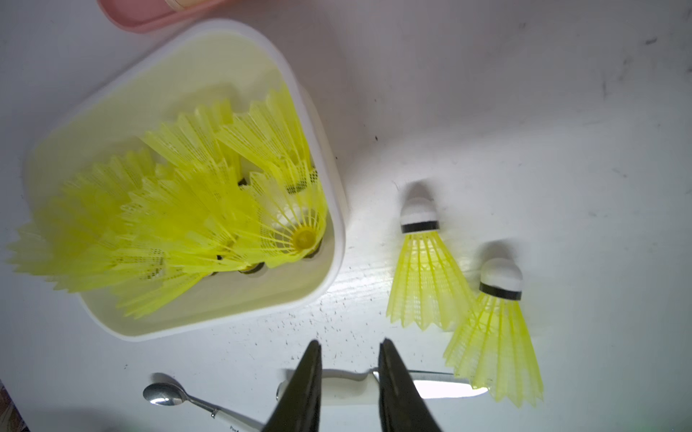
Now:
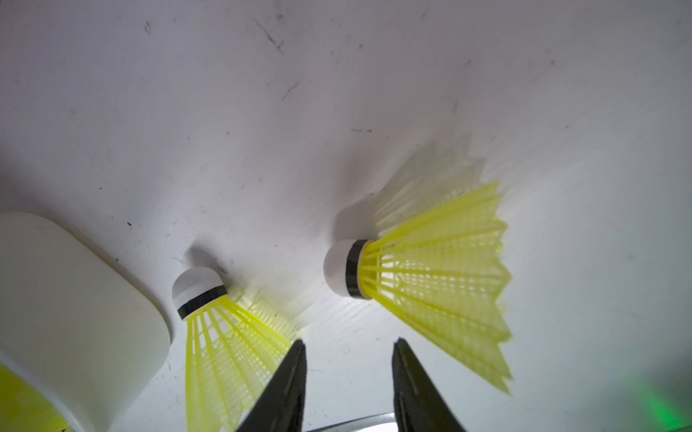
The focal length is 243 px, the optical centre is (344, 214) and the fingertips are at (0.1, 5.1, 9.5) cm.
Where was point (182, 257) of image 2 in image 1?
[402, 185]
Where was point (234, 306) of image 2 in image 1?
[441, 244]
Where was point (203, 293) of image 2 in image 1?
[424, 222]
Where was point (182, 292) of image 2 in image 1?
[411, 214]
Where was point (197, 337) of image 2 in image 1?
[410, 251]
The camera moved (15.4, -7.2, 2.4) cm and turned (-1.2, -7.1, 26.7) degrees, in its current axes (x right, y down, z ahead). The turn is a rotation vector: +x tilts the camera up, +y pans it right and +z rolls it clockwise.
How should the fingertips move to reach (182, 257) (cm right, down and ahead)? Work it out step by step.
Match in image 1: (402, 185)
Lens distortion: small
Without the rotation = (402, 185) rotated by (1.2, 7.1, -26.7) degrees = (413, 148)
Disparity in x = 413 - 182 = 231 px
Pixels from centre = 413 - 344 = 69 px
Depth = (focal length * move right - pixels from centre * move ahead) / disparity = (243 * 15.4 - 69 * 2.4) / 231 = (3742.2 - 165.6) / 231 = 3576.6 / 231 = 15.5 cm
Right of the camera: about -10.4 cm
Down from the camera: about 2.6 cm
From the fingertips = (right, down, depth) - fingertips = (-10.4, 2.6, 15.5) - (0.1, 5.1, 9.5) = (-10.5, -2.5, 6.0) cm
Between the fingers? no
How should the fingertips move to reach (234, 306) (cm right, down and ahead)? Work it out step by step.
Match in image 1: (441, 244)
Lens distortion: small
Without the rotation = (441, 244) rotated by (1.2, 7.1, -26.7) degrees = (479, 184)
Disparity in x = 479 - 234 = 245 px
Pixels from centre = 479 - 344 = 135 px
Depth = (focal length * move right - pixels from centre * move ahead) / disparity = (243 * 15.4 - 135 * 2.4) / 245 = (3742.2 - 324) / 245 = 3418.2 / 245 = 14.0 cm
Right of the camera: about -6.4 cm
Down from the camera: about 5.0 cm
From the fingertips = (right, down, depth) - fingertips = (-6.4, 5.0, 14.0) - (0.1, 5.1, 9.5) = (-6.5, -0.1, 4.5) cm
Between the fingers? no
